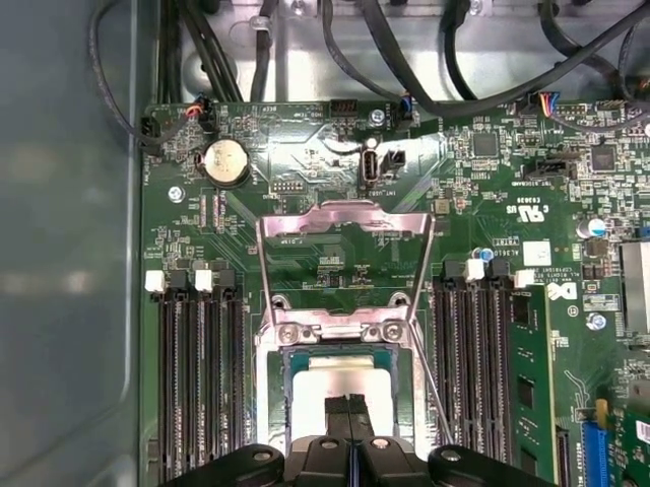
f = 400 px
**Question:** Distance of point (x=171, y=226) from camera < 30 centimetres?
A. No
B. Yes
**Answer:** B

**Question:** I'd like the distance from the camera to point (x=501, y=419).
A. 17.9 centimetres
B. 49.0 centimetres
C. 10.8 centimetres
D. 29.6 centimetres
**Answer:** A

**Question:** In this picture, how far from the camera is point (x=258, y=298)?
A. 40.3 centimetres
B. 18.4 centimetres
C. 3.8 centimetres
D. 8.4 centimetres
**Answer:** B

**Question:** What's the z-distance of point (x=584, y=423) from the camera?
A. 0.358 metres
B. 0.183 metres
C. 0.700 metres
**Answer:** B

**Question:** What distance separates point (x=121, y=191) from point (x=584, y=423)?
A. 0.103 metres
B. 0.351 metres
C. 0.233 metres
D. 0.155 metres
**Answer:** C

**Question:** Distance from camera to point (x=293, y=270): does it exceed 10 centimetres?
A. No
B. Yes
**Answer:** B

